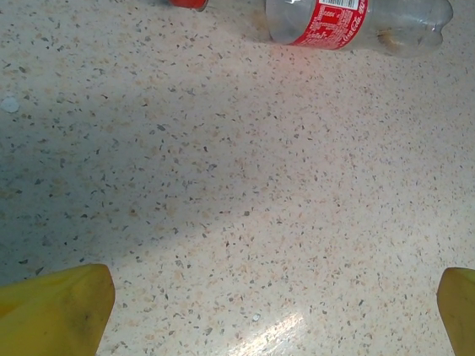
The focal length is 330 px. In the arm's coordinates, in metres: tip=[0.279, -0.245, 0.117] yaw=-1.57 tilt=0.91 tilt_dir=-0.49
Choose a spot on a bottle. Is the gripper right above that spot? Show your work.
Bottle: at (315, 4)
Where the gripper would land: (175, 273)
Gap right in the picture ≈ 0.057 m
Gap up in the picture ≈ 0.162 m
Picture right, in the arm's axes = (cos(yaw), sin(yaw)) = (cos(-1.57), sin(-1.57)) = (0.001, -1.000)
Picture up, in the arm's axes = (-sin(yaw), cos(yaw)) = (1.000, 0.001)
Move = gap right * picture right + gap up * picture up = 0.057 * (0.001, -1.000) + 0.162 * (1.000, 0.001) = (0.162, -0.057) m
Target = tip + move = (0.279, -0.245) + (0.162, -0.057) = (0.441, -0.302) m
Distance to move = sqrt(0.162^2 + (-0.057)^2) = 0.172 m
Lined up (within 0.02 m)? 0.172 >= 0.02, so no
